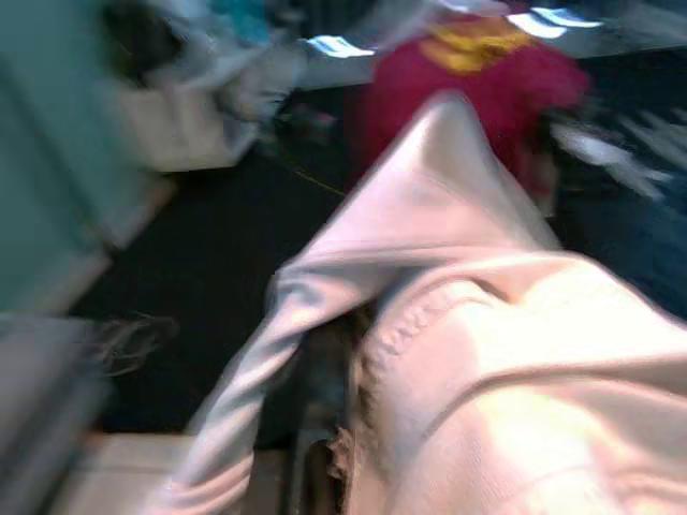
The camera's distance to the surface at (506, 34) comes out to 114 cm.
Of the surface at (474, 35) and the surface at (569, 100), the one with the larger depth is the surface at (474, 35).
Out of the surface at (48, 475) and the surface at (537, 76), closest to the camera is the surface at (48, 475).
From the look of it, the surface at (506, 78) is 106 cm from the camera.
